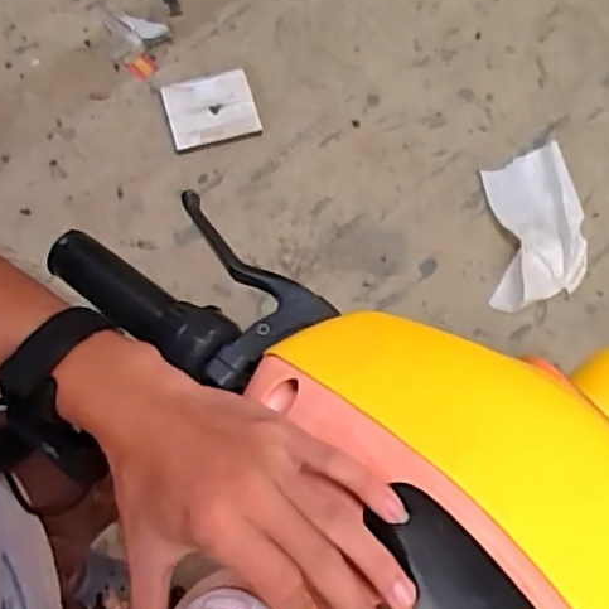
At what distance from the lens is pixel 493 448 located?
0.383m

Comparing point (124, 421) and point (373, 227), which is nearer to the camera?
point (124, 421)

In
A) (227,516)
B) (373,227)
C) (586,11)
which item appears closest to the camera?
(227,516)

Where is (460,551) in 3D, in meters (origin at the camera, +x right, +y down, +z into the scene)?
(0.072, 0.113, 0.354)

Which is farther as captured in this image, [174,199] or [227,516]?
[174,199]

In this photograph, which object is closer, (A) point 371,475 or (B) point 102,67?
(A) point 371,475

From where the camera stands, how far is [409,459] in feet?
1.209

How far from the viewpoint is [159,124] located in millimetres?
1435

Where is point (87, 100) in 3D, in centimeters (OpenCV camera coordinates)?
(-43.5, -40.9, 141.3)

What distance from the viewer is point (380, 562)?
354 mm

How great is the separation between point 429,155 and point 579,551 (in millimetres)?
1228

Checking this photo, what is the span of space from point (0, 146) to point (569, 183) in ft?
3.761

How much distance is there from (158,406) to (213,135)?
3.674 feet

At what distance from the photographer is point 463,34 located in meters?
1.544

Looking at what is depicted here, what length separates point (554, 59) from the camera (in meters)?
1.558

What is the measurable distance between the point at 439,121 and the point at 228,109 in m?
0.441

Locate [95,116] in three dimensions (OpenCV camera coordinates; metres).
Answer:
(-0.417, -0.374, 1.407)

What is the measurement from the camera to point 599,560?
35.9 centimetres

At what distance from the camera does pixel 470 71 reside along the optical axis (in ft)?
5.013

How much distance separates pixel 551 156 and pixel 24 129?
1.071 metres

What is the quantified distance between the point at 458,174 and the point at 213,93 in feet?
1.733

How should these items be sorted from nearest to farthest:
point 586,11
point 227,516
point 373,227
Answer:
point 227,516 < point 373,227 < point 586,11

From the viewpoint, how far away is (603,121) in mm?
1545
